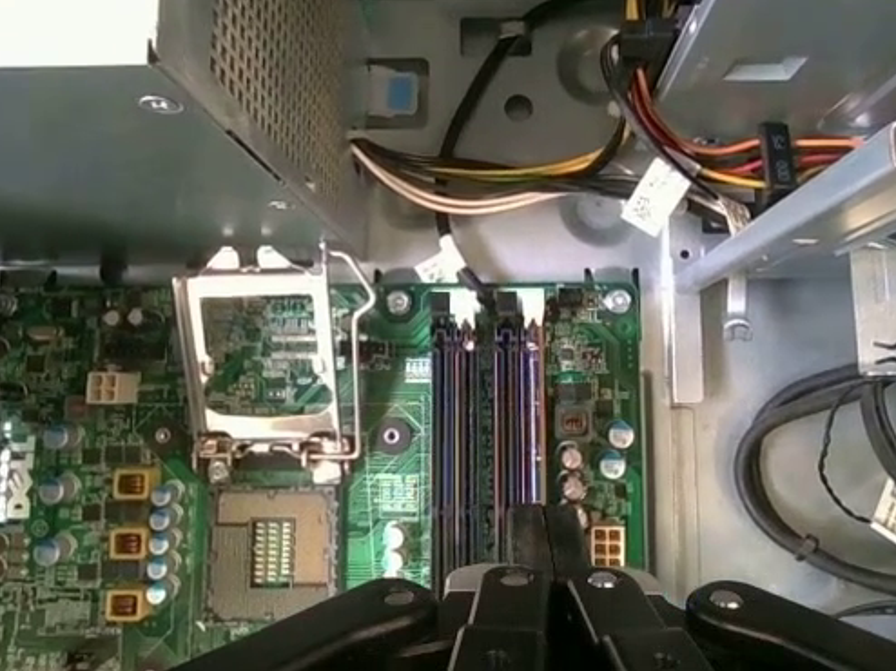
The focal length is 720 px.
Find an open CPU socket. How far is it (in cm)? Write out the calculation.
Position in the image: (267, 544)
Edge pixels: (211, 554), (334, 554)
Size in the image = 334 - 211 = 123 px
Real size ≈ 3.9 cm
Distance = focal length × real size / size in the image = 720 × 3.9 / 123 = 22.8 cm
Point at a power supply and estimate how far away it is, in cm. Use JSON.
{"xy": [115, 64], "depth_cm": 9.8}
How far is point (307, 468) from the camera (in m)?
0.23
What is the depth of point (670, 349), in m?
0.24
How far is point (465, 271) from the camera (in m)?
0.23
